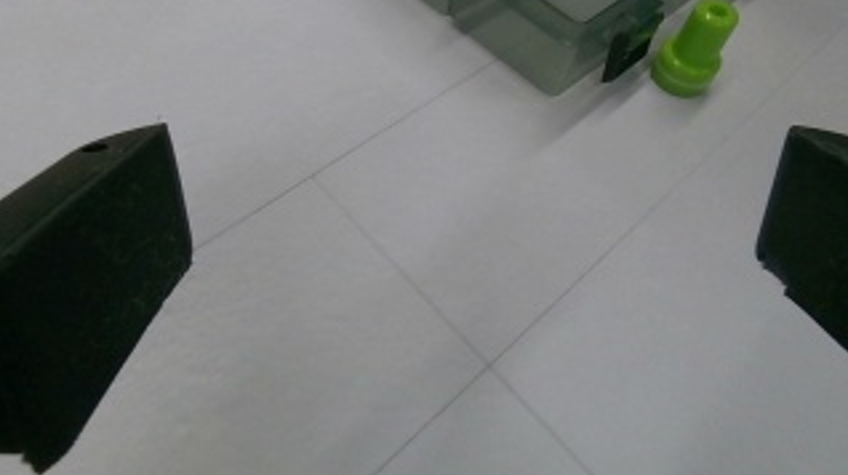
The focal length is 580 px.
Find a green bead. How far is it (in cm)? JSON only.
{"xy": [686, 62], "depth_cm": 24.2}
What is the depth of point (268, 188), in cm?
21.0
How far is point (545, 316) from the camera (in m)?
0.19
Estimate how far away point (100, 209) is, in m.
0.07
